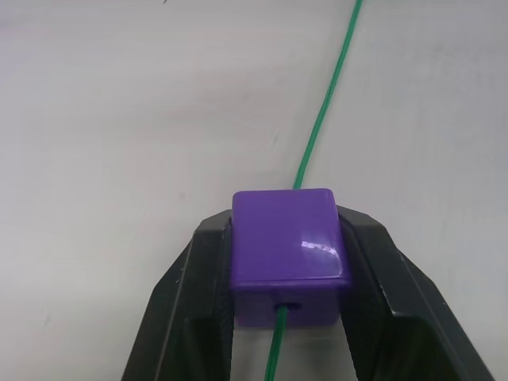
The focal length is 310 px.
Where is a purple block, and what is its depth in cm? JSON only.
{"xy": [288, 261], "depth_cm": 7.5}
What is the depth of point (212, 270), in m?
0.065
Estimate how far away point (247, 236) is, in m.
0.080
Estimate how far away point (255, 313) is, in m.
0.087
